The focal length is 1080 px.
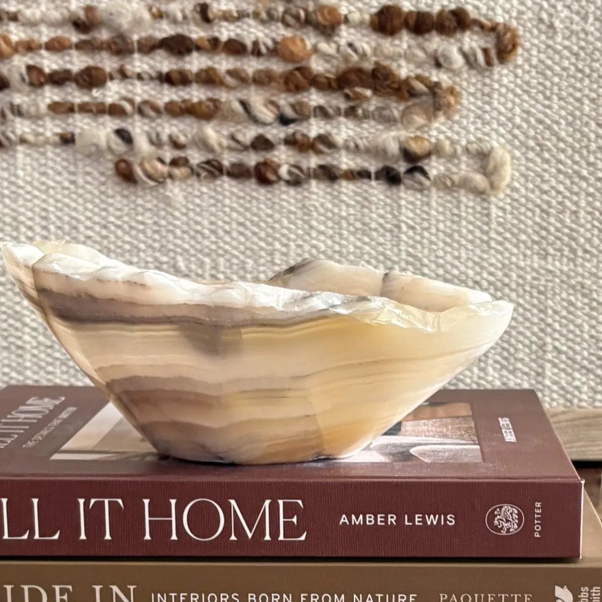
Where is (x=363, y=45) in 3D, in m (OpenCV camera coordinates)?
(0.04, -0.15, 0.65)

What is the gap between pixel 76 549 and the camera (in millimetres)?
426

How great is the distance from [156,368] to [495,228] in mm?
308

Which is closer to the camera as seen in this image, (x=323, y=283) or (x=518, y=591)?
(x=518, y=591)

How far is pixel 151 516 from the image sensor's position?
42 centimetres

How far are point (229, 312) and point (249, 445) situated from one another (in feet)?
0.21

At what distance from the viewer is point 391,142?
653 mm

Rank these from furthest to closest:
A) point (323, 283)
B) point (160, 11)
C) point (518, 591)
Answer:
point (160, 11) > point (323, 283) > point (518, 591)

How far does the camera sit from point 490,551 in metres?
0.42

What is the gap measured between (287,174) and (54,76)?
0.15 meters

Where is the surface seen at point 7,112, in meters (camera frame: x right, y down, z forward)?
(-0.18, -0.12, 0.65)

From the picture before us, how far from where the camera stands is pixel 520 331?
0.68 m

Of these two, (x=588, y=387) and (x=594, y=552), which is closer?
(x=594, y=552)

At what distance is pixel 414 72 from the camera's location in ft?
2.14

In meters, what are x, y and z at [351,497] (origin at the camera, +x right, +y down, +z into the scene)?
(0.02, 0.08, 0.42)

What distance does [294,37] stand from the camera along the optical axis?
2.12 ft

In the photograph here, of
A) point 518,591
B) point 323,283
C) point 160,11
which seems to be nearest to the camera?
point 518,591

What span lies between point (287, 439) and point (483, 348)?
0.09m

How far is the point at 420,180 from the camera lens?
66 cm

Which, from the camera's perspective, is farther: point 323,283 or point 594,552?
point 323,283

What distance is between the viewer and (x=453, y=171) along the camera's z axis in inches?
26.0

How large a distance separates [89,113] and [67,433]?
23 centimetres

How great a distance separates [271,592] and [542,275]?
1.05 ft
